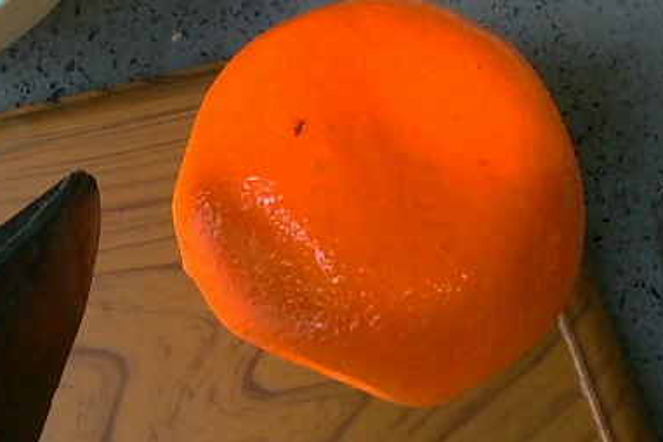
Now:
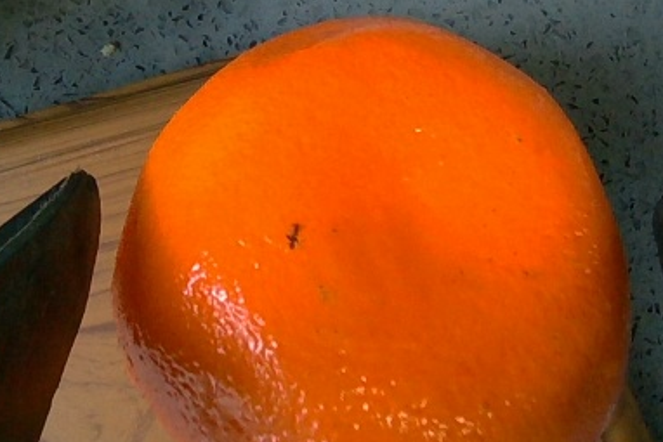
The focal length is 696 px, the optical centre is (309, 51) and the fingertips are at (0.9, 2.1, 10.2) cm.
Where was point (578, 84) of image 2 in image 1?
[581, 89]
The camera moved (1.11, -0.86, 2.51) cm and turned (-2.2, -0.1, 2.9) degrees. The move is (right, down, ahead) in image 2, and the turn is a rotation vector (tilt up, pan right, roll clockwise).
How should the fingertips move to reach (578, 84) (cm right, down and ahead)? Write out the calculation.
Same point in image 1: (581, 89)
Lens distortion: small
With the camera's turn undone = (581, 89) rotated by (2.2, 0.1, -2.9) degrees = (583, 48)
Shift in y = 48 - 84 = -36 px
Pixels from centre = 48 - 51 = -3 px
Depth = (focal length · move down - pixels from centre · move ahead) / shift = (696 · (-0.86) - (-3) · 2.51) / (-36) = (-598.56 - (-7.53)) / (-36) = -591.03 / (-36) = 16.4 cm
Right of the camera = (x - centre x) · depth / focal length = (578 - 309) · 16.4 / 696 = 6.3 cm
Down from the camera = (y - centre y) · depth / focal length = (84 - 51) · 16.4 / 696 = 0.8 cm
From the fingertips = (right, down, depth) - fingertips = (6.3, 0.8, 16.4) - (0.9, 2.1, 10.2) = (5.4, -1.3, 6.2) cm
Between the fingers? no
